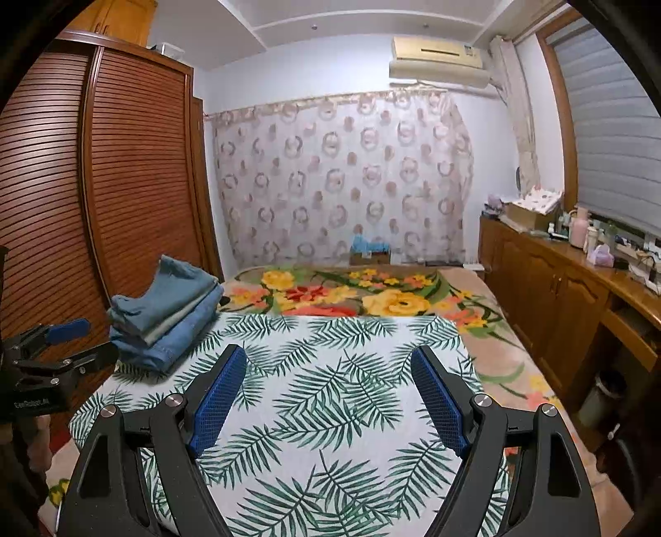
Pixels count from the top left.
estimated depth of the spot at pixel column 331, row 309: 1.13 m
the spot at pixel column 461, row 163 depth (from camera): 1.77 m
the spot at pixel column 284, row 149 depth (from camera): 1.98 m
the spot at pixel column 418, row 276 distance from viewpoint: 1.40 m
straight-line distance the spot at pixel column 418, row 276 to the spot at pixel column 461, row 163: 1.18 m
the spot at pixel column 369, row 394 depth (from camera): 0.34 m
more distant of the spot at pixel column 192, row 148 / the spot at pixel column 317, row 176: the spot at pixel column 317, row 176
